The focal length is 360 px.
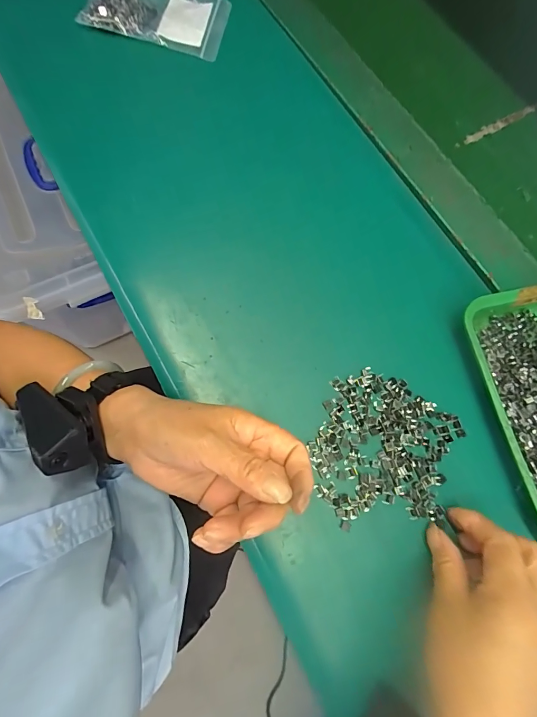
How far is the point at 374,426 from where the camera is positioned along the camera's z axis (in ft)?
0.963

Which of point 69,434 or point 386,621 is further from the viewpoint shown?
point 386,621

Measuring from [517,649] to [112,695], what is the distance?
22.9cm

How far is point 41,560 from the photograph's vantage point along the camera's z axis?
20.9 centimetres

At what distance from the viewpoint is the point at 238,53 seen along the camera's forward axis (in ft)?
1.224

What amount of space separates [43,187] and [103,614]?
0.806 meters

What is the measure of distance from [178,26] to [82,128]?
0.892ft

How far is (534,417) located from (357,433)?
13.6 cm

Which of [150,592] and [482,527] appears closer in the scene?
[482,527]

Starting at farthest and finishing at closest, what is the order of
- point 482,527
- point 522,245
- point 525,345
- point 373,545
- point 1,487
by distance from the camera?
point 522,245, point 525,345, point 373,545, point 482,527, point 1,487

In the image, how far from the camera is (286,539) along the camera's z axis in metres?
0.272

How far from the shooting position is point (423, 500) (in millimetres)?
283

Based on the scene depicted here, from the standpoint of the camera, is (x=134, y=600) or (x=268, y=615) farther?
(x=268, y=615)

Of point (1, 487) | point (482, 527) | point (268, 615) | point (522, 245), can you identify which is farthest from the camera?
point (268, 615)

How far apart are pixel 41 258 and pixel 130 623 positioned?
0.670 meters

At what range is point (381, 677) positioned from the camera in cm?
25.5

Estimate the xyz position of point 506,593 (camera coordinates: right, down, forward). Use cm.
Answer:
(13.3, 13.1, 21.4)

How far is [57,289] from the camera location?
2.151 feet

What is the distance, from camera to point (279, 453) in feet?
0.804

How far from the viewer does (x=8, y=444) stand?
0.765 feet

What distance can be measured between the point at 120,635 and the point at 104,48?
0.571 meters

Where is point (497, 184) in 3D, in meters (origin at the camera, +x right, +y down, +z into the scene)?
(0.242, -0.185, 0.372)

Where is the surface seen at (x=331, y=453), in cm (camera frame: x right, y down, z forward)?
(4.8, 7.2, 28.4)
